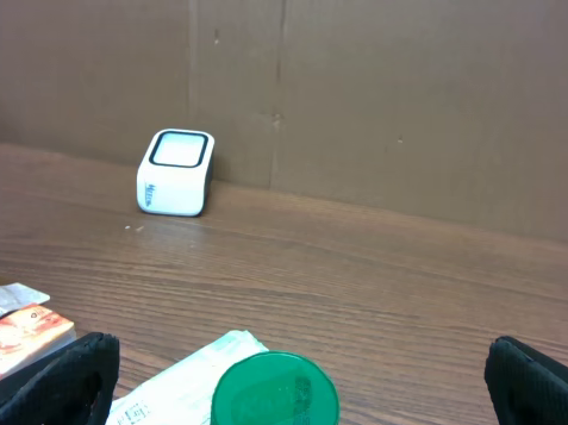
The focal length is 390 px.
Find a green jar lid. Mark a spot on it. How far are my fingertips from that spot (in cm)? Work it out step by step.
Where the fingertips would meet: pixel (303, 354), depth ~ 9.5 cm
Green jar lid: pixel (274, 392), depth ~ 20.1 cm
Forward = object depth - fingertip depth = 20.1 - 9.5 = 10.6 cm
Right of the fingertips ~ -1.5 cm
Down from the fingertips ~ 5.9 cm
Straight-line distance = sqrt(forward**2 + right**2 + down**2) = sqrt(10.6**2 + (-1.5)**2 + 5.9**2) = 12.2 cm
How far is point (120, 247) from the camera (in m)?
0.45
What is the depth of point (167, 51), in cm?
60.2
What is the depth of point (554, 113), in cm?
53.3
